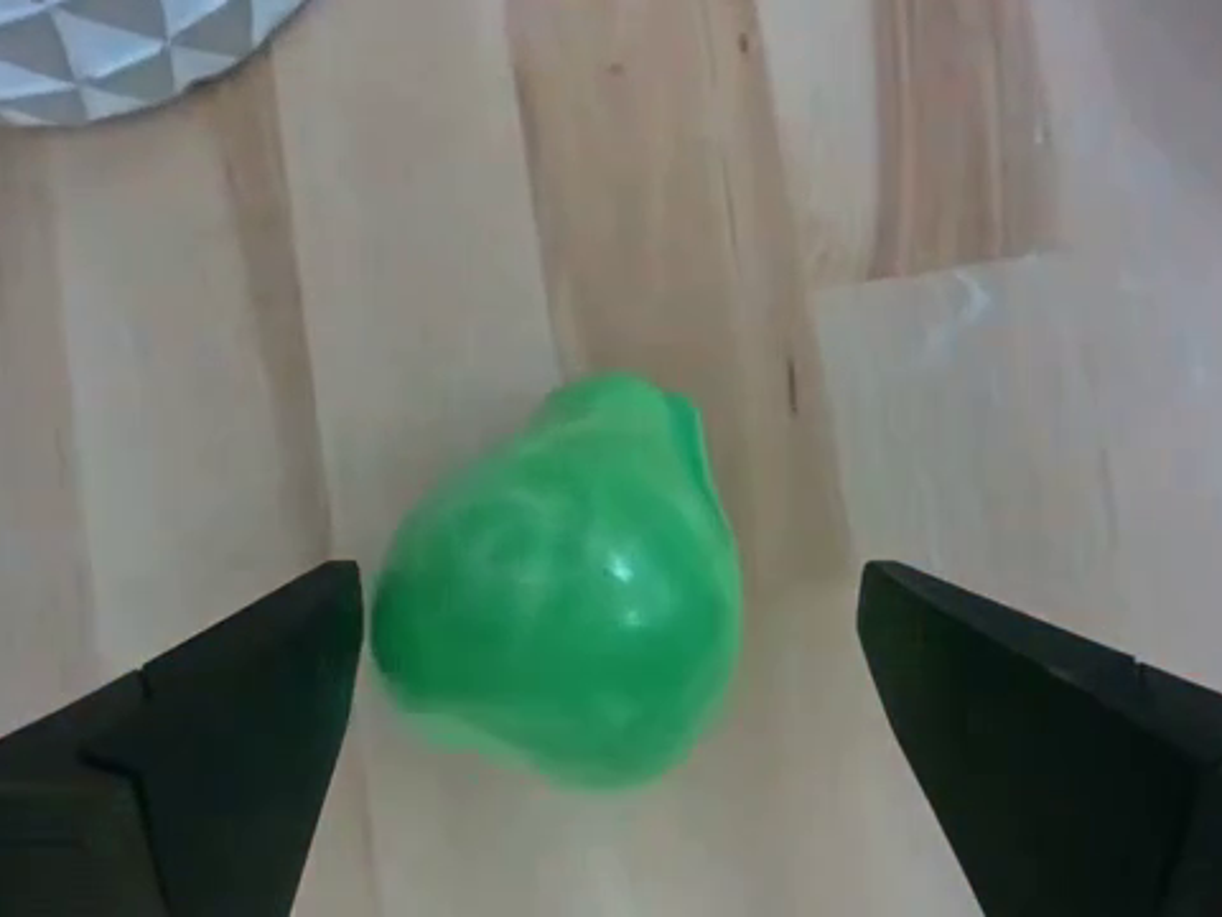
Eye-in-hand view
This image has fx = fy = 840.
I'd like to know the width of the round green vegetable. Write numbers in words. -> Four centimetres
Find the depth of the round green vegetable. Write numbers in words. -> Nine centimetres
